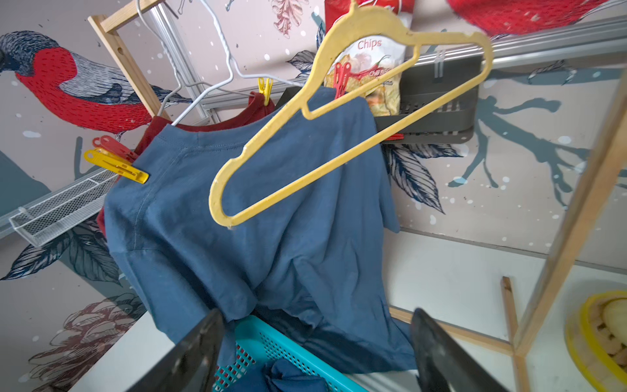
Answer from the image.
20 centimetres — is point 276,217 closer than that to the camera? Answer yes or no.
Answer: No.
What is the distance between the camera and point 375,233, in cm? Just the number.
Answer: 45.5
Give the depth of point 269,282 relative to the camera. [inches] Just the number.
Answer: 17.1
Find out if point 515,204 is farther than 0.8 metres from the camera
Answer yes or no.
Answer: No.
